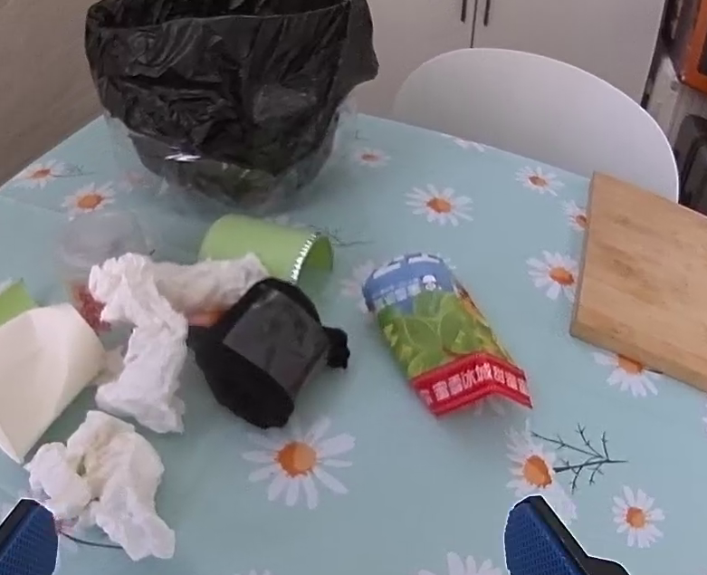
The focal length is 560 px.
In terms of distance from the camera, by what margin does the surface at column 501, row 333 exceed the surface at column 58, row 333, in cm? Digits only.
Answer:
9.1
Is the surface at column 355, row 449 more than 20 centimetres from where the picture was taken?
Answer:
Yes
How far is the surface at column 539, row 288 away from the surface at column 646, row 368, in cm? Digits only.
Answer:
11.0
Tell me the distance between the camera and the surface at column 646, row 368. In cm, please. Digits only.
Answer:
38.6
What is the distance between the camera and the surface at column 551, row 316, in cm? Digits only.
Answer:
41.9
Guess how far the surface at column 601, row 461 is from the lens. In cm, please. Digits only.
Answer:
32.6
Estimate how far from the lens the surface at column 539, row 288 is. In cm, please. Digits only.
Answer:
44.2
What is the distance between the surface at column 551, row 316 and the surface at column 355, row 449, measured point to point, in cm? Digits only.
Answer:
19.6
